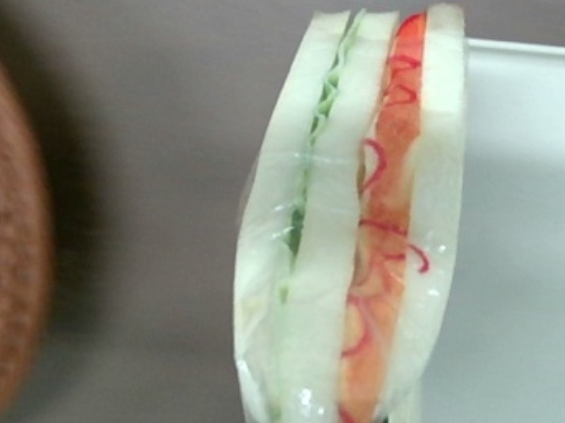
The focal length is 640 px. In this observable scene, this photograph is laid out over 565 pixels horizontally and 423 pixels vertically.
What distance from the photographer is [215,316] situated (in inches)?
13.59

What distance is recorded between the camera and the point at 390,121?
0.530ft

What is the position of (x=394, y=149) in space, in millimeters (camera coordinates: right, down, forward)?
(28, -15, 156)

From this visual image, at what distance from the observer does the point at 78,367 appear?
368mm

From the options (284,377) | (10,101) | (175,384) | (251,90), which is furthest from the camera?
(175,384)

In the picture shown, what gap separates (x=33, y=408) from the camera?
379 mm

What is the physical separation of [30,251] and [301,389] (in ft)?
0.644

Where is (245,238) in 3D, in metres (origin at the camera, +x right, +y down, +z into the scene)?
(-0.008, 0.006, 0.150)

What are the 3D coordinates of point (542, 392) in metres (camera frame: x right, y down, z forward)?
(0.135, 0.095, 0.319)

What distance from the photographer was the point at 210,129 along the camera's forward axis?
1.054 feet

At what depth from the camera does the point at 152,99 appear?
32.3 centimetres

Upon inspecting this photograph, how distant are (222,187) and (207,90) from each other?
0.048 m

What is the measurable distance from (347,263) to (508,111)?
185 millimetres

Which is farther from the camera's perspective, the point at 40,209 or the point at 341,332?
the point at 40,209

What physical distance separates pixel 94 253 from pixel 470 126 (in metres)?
0.201

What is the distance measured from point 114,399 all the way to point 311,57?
25.4 cm

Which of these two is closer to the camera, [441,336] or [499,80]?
[499,80]

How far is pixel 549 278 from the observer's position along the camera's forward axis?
0.304 metres

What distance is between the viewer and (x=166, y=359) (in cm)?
35.7

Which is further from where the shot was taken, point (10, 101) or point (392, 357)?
point (10, 101)

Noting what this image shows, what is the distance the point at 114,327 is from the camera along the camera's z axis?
0.358 m

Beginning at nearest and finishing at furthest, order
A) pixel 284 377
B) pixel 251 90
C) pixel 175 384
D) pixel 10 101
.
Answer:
pixel 284 377
pixel 10 101
pixel 251 90
pixel 175 384

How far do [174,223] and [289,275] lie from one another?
204 millimetres
